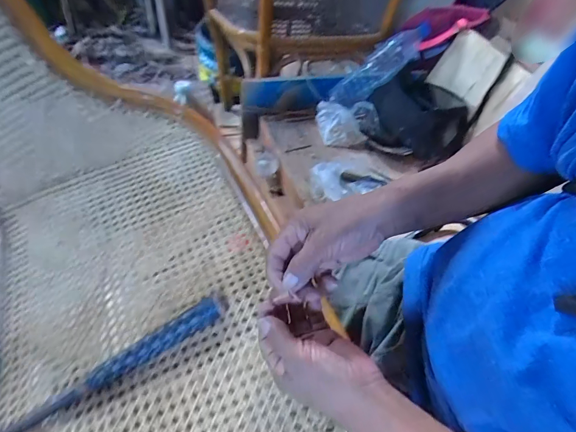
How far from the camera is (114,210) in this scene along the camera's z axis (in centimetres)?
54.0

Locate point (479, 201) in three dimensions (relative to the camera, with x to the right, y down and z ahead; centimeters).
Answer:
(19.3, -1.4, 34.9)

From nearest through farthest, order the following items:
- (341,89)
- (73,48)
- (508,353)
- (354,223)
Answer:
(508,353), (354,223), (341,89), (73,48)

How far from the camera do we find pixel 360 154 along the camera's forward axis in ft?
2.639

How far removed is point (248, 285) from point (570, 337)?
32.0cm

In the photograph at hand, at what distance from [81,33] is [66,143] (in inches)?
71.29

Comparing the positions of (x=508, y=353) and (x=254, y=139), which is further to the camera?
(x=254, y=139)

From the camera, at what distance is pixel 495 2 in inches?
33.96

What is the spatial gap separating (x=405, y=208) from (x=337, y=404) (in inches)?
7.05

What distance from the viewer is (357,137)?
0.818m

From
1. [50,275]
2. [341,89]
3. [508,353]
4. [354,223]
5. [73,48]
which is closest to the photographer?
[508,353]

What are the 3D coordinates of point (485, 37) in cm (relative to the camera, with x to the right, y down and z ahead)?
(47.6, -43.1, 83.7)

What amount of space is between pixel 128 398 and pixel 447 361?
1.093 feet

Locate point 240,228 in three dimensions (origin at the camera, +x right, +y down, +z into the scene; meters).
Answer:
(-0.069, 0.018, 0.500)

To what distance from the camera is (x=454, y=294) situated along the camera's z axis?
0.300 metres

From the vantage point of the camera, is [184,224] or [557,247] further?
[184,224]

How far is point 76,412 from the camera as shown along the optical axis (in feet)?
1.259

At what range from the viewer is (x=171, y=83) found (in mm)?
1725

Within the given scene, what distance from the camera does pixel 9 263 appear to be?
0.515m

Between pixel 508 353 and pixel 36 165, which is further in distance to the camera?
pixel 36 165

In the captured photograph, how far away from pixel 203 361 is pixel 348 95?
2.350 feet

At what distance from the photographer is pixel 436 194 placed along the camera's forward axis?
334 mm

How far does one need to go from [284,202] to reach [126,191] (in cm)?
33.7
